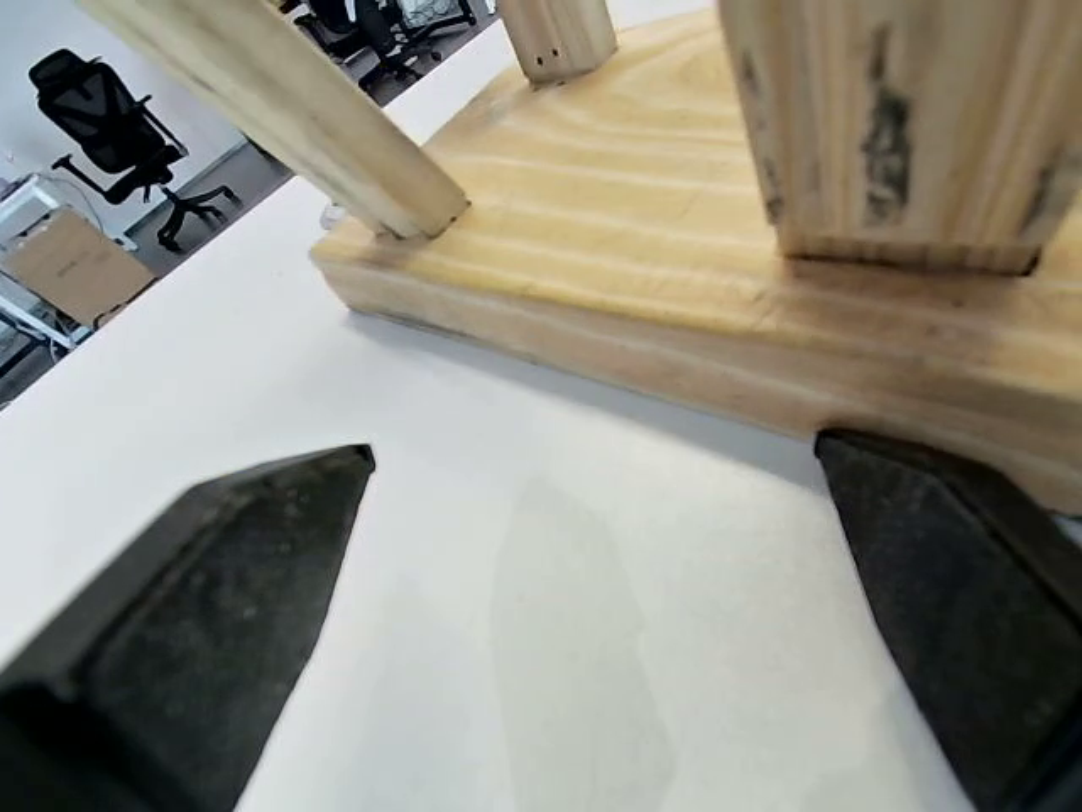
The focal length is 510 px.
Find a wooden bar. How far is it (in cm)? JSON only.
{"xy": [234, 51], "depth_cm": 12.5}
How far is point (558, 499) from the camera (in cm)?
12.3
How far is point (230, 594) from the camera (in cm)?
6.1
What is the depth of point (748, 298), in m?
0.095
